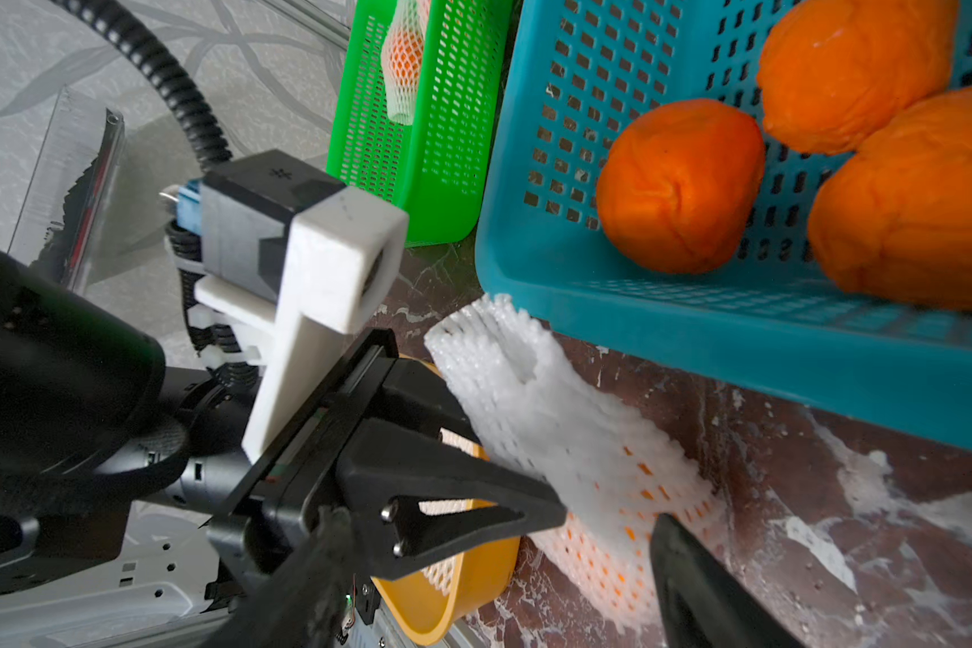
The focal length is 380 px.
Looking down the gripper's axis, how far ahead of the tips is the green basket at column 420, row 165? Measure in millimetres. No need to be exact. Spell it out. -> two hundred fifty millimetres
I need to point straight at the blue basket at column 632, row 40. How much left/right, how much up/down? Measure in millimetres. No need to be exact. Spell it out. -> right by seventy-four millimetres, up by one hundred nineteen millimetres
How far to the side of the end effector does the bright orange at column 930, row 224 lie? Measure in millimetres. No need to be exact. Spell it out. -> right by one hundred eighteen millimetres
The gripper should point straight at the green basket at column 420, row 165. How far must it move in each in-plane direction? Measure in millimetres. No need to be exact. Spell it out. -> left by sixty-two millimetres, up by forty-nine millimetres
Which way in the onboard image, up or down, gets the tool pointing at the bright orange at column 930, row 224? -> up
